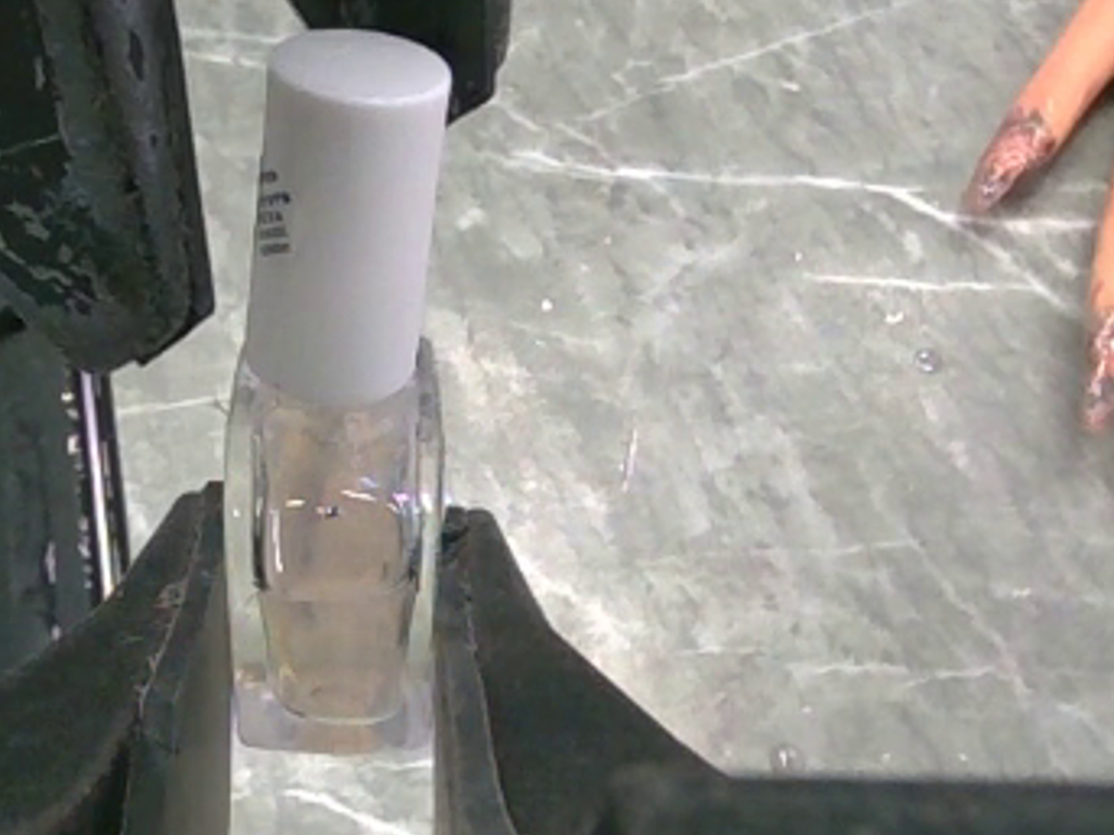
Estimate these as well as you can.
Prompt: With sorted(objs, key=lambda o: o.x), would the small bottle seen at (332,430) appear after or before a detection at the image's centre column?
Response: Before.

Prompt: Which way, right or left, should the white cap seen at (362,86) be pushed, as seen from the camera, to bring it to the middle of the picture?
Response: Right.

